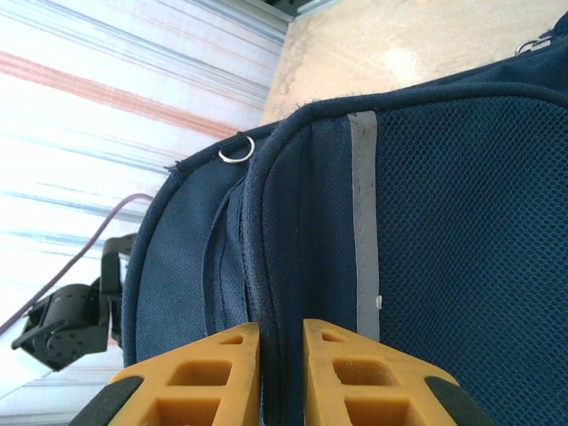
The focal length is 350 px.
<question>How far off is the spot at pixel <108, 147> from whoever took this picture in mm? A rough figure will do.</question>
<answer>About 671 millimeters from the camera.</answer>
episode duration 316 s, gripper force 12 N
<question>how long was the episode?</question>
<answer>316 s</answer>
<question>How far back from the lens is the spot at pixel <504, 266> in mm? A rough figure will do.</question>
<answer>Maybe 124 millimeters.</answer>
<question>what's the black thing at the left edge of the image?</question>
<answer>It's a black plastic-looking piece with a cable or cord running up from it.</answer>
<question>Depth estimate for the fabric at <417, 222>, please. Measure in mm. A rough figure will do.</question>
<answer>Roughly 116 millimeters.</answer>
<question>Does the camera see the spot at pixel <277, 34> from a shorter distance than the spot at pixel <373, 68>? (Y/N)</question>
<answer>N</answer>
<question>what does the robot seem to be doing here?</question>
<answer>The gripper seems to be grasping the edge of a dark blue mesh item, maybe to open or move it.</answer>
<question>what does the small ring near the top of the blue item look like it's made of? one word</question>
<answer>Metal</answer>
